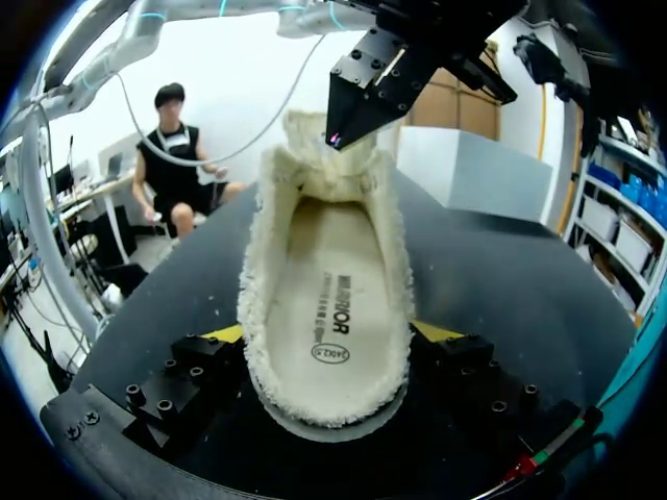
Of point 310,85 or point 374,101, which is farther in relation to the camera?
point 310,85

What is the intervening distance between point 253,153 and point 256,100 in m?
0.41

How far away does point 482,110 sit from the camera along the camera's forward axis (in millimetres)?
1085

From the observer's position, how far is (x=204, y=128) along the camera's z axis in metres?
1.33

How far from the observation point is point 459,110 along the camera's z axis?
3.648ft

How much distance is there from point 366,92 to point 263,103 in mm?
1597

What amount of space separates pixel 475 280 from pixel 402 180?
39.2 cm

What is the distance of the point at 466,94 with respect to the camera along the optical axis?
3.431ft

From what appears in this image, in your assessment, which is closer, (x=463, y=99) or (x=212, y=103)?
(x=463, y=99)

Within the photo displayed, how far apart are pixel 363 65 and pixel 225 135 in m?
1.72

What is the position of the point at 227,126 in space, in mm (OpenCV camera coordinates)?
(-805, -904, 1339)

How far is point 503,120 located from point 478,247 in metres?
1.65

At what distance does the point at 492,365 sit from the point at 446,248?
0.632 ft

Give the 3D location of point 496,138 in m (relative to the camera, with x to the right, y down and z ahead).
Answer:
(1.196, -0.807, 1.160)

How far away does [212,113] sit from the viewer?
1272 mm

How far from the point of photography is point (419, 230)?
270 mm

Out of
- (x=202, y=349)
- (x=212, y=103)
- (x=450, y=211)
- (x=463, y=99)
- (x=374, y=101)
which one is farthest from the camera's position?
(x=212, y=103)

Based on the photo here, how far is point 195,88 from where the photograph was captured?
114.1 centimetres

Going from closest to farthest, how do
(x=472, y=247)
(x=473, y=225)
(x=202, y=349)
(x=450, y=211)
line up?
(x=202, y=349)
(x=472, y=247)
(x=473, y=225)
(x=450, y=211)

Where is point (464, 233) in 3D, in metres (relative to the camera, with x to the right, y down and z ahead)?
(0.178, -0.018, 0.267)

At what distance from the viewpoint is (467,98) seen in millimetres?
1059

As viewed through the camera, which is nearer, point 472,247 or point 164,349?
point 164,349

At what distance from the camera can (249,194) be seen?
39.5cm
